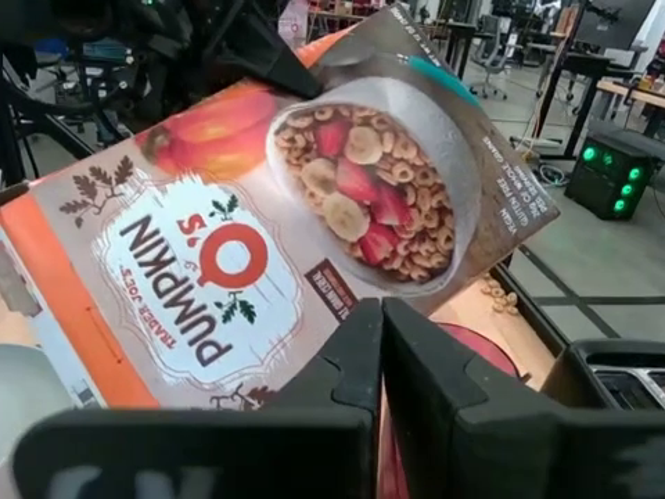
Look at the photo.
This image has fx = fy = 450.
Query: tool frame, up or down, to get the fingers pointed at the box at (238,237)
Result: down
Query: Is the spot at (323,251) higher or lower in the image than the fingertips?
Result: higher
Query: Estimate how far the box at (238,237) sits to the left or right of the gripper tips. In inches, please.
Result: left 2.7
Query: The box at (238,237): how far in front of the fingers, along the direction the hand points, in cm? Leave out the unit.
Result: 16.4
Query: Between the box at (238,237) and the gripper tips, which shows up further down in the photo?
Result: the gripper tips
